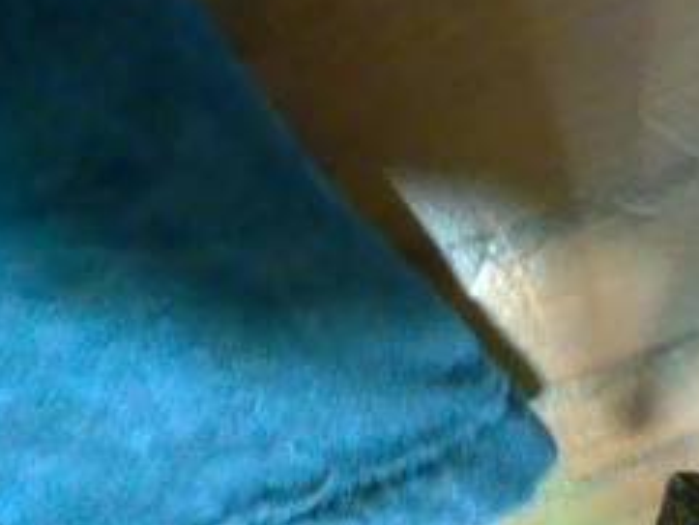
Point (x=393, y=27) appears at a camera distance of 7.3 cm.
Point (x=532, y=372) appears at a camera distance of 10.0 cm.
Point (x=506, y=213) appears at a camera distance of 8.6 cm.
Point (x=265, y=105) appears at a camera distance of 7.4 cm.
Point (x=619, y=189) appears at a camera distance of 8.7 cm.
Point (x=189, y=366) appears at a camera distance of 8.7 cm.
